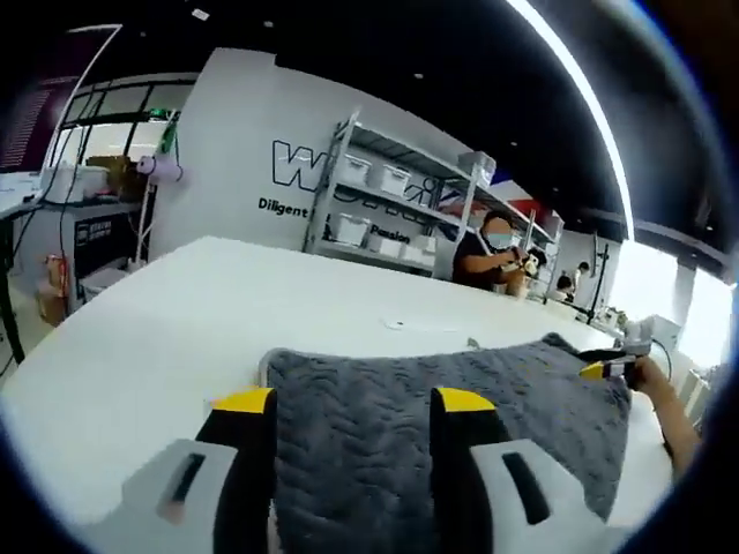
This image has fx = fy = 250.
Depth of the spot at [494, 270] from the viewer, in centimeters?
135.2 cm

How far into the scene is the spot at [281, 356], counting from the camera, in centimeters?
21.9 cm

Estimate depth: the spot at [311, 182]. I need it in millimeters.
2402 mm

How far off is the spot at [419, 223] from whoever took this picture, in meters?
3.029 m

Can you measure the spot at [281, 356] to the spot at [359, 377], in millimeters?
79 mm

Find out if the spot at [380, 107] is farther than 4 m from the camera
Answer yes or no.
no

